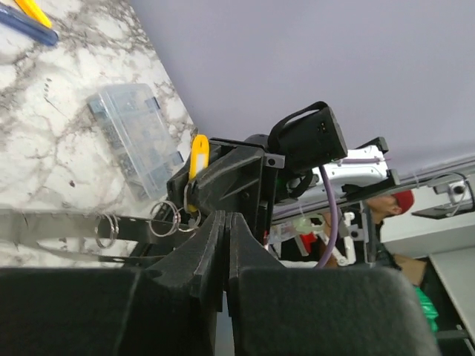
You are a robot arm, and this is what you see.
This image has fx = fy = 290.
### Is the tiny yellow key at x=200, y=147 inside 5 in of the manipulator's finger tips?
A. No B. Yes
B.

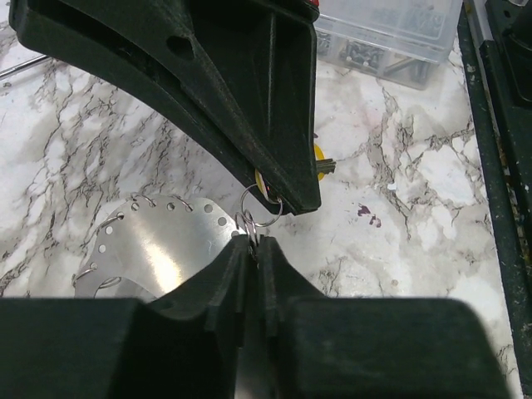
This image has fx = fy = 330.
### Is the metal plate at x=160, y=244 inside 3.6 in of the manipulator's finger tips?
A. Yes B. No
A.

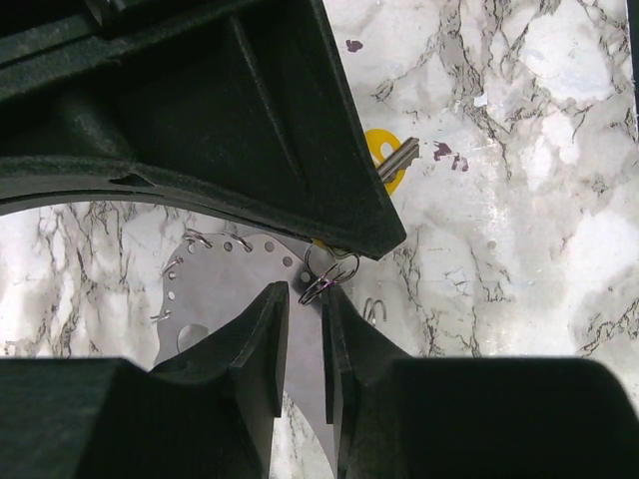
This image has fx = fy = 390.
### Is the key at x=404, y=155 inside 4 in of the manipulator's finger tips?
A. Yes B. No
A.

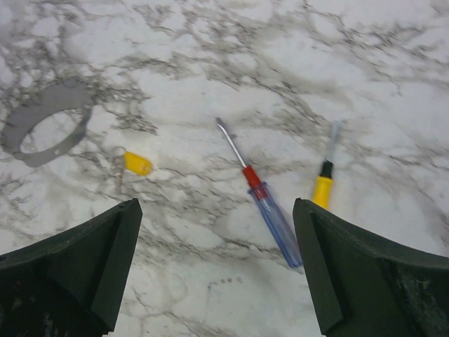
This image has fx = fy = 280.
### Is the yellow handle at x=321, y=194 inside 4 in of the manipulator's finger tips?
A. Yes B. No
B.

